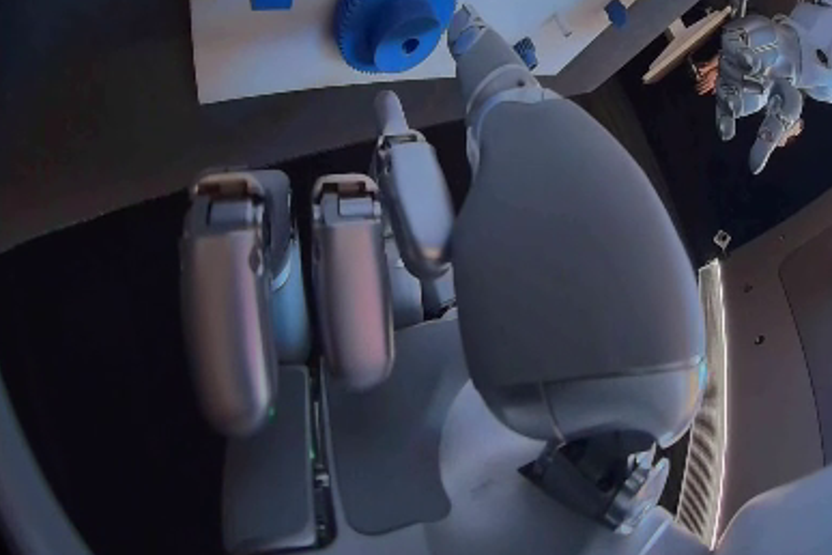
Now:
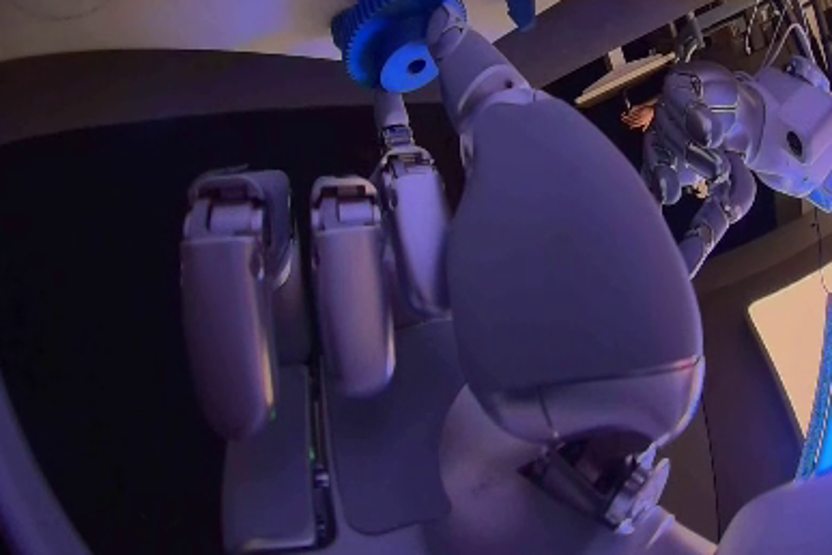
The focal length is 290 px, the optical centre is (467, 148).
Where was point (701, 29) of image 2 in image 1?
out of view
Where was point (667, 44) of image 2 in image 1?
out of view
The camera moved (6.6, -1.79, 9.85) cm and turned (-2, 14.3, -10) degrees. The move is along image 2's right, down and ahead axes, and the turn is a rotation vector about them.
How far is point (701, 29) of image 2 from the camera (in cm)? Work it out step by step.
In image 1: out of view, so can't triangulate
Depth by eye ~ 98.5 cm
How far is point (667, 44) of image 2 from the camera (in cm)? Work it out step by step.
In image 1: out of view, so can't triangulate
Depth by eye ~ 135.6 cm
